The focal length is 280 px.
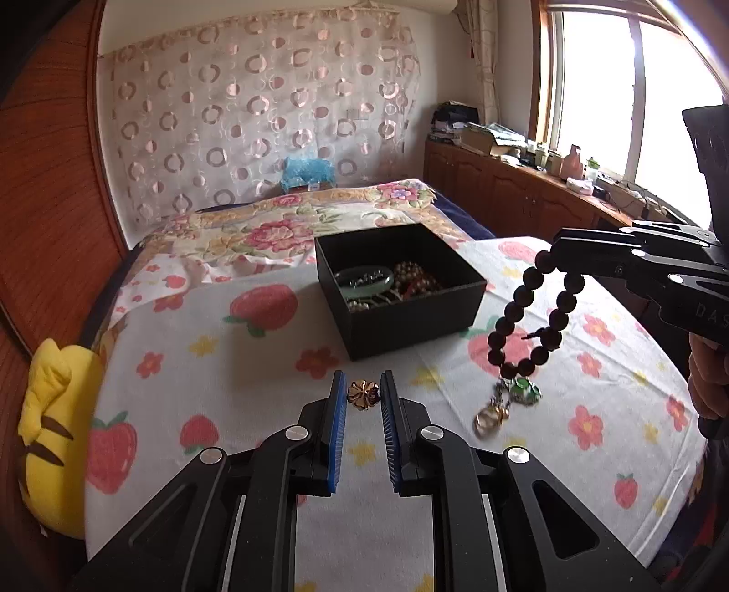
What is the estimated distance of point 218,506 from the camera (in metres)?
0.05

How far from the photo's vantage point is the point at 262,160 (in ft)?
5.55

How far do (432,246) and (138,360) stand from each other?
345 millimetres

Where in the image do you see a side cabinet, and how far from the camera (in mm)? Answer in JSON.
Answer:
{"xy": [524, 191], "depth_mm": 1277}

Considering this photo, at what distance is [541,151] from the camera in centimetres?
132.2

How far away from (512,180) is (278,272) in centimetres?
155.4

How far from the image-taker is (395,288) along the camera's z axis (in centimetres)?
28.5

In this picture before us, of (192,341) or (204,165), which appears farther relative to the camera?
(204,165)

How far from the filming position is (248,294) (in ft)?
0.99

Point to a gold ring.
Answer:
[490, 417]

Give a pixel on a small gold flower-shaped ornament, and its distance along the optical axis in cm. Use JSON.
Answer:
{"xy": [362, 395], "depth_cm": 12.0}

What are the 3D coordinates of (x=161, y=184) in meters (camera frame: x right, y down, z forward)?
(-1.441, -0.896, 1.463)

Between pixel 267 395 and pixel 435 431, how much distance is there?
164mm

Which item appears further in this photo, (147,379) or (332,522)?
(147,379)

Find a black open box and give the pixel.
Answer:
(401, 296)

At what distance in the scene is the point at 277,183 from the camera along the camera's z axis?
1.84m

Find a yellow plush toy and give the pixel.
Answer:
[54, 428]

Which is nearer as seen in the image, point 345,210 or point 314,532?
point 314,532

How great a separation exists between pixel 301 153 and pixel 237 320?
1.92m

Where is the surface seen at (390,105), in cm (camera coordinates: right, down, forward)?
(19.4, -151.6, 167.4)

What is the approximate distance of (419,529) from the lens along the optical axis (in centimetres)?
13.1

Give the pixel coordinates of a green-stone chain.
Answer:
(522, 388)

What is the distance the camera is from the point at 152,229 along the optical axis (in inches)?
63.84
